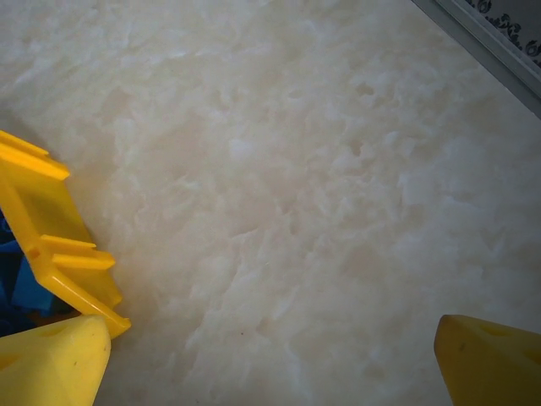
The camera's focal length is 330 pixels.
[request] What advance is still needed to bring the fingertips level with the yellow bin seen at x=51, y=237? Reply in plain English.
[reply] I'd say 10.3 cm.
